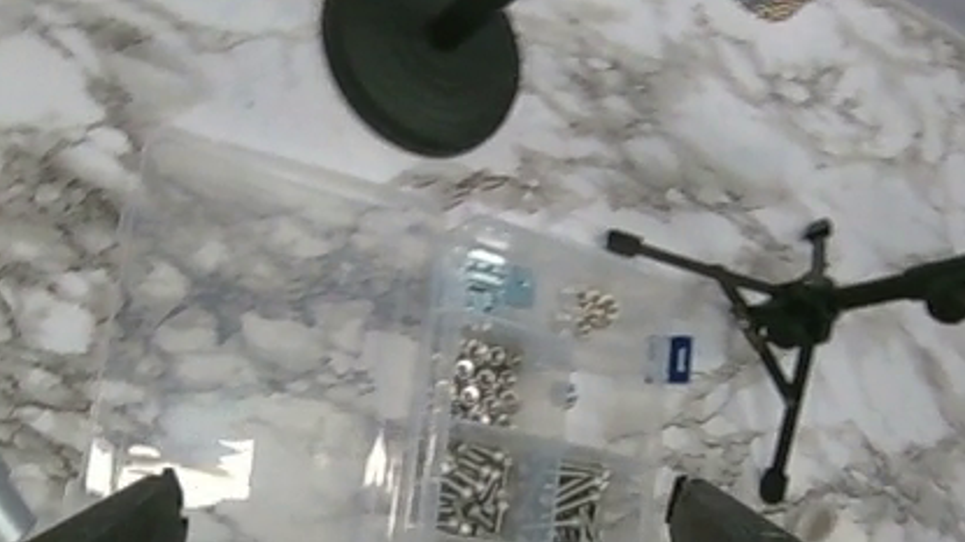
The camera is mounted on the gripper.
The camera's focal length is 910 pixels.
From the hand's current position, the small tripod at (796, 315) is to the right.
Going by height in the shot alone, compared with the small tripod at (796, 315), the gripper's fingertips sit lower.
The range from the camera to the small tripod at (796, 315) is 51 cm.
